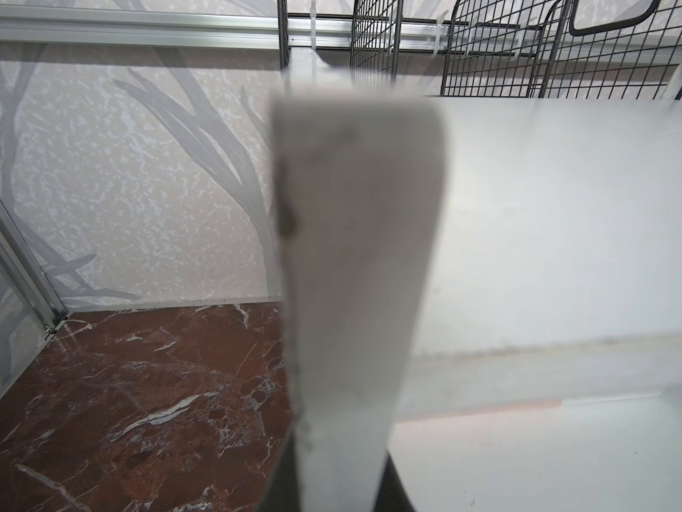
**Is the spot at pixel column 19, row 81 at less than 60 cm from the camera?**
Yep

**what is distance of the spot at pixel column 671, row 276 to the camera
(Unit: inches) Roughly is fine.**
2 in

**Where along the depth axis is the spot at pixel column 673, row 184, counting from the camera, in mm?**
84 mm

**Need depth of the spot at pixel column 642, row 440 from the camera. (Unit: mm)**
197 mm

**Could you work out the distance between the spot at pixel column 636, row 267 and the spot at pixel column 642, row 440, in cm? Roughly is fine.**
23 cm

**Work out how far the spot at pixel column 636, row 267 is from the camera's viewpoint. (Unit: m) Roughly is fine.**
0.06 m

